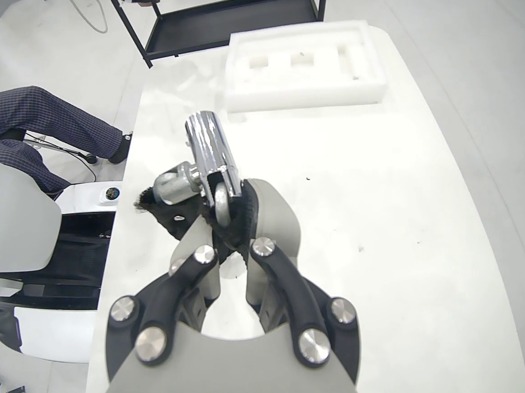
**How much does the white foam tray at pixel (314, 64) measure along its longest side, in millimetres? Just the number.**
300

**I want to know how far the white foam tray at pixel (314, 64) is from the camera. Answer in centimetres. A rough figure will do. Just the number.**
42

